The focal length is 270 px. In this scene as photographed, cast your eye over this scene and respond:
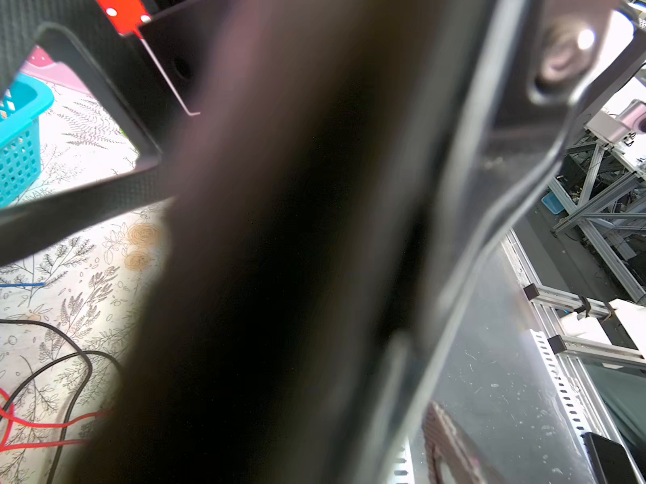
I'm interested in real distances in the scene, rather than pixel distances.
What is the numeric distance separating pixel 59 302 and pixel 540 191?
1.352ft

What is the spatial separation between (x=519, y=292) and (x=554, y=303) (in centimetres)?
9.8

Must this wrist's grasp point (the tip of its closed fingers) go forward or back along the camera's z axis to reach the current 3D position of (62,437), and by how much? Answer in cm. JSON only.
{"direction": "forward", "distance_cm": 15.2}

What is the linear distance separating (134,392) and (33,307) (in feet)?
1.109

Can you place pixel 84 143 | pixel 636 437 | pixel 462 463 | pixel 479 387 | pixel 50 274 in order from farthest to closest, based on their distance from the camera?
pixel 636 437
pixel 84 143
pixel 479 387
pixel 50 274
pixel 462 463

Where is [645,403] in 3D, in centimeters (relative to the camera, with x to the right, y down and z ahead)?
(69.4, 32.4, 52.8)

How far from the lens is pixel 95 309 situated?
309 mm

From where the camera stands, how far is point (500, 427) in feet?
1.229

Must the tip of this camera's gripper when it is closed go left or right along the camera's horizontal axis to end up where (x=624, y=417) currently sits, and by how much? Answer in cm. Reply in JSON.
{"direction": "right", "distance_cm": 59.0}

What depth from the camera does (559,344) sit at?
1.642 feet

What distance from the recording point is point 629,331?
0.586m

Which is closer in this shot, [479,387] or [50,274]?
[50,274]

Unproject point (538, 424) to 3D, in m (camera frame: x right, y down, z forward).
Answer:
(0.343, 0.271, 0.400)

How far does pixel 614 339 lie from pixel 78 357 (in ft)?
3.308

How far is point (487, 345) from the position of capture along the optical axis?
17.84 inches

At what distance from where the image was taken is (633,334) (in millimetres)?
581

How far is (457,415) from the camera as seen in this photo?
0.364 meters

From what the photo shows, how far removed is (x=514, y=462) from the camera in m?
0.352

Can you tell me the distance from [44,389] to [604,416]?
80.6 cm

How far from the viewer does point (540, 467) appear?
0.362 metres

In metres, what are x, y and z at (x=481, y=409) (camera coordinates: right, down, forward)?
(0.236, 0.233, 0.381)

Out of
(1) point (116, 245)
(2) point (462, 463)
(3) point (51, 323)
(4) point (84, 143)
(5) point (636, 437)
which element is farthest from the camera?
(5) point (636, 437)

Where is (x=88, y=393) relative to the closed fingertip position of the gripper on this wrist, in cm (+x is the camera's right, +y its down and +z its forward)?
(-22.7, 8.2, 17.4)

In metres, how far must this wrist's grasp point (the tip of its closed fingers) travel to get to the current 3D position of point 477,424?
0.395

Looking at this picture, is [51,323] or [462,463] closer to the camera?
[462,463]

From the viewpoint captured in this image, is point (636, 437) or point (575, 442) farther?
point (636, 437)

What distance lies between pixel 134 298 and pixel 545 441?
60.6 centimetres
